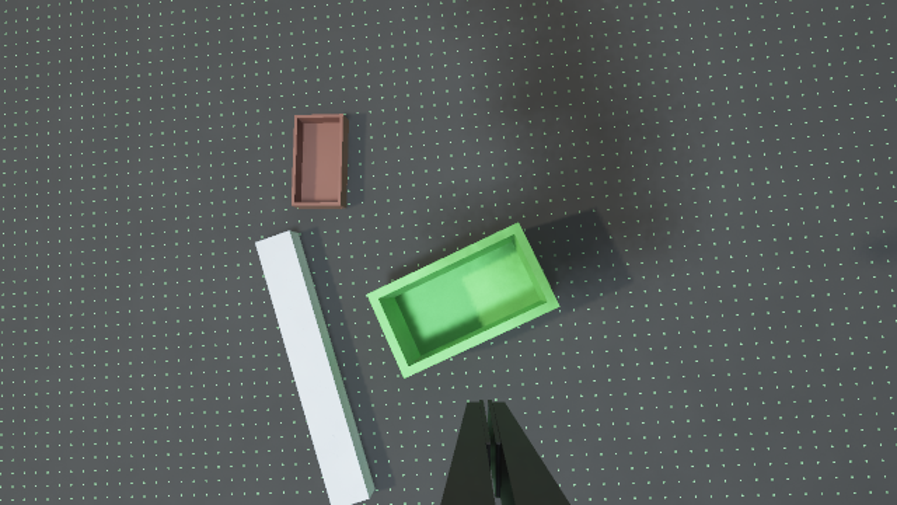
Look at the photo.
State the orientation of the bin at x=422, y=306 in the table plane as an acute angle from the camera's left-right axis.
Approx. 25 degrees
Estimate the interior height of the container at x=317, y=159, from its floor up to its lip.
Approx. 1.2 cm
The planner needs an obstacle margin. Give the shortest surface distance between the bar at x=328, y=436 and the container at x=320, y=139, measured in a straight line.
Approx. 1.8 cm
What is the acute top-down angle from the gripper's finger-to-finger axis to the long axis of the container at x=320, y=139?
Approx. 89 degrees
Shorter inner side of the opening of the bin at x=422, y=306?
Approx. 4.5 cm
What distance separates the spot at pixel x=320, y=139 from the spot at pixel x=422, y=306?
Approx. 14.7 cm
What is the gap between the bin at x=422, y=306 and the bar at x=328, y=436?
Approx. 5.0 cm
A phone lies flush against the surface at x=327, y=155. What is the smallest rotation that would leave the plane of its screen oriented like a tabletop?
Approx. 0 degrees
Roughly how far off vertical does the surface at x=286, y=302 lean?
Approx. 90 degrees
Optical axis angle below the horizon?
Approx. 83 degrees
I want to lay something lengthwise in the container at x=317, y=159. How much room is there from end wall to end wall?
Approx. 6.2 cm
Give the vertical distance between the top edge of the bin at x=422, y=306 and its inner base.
Approx. 4.8 cm
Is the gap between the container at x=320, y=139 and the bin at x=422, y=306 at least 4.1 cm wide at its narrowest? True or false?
True
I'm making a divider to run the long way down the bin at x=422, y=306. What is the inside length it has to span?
Approx. 9.2 cm
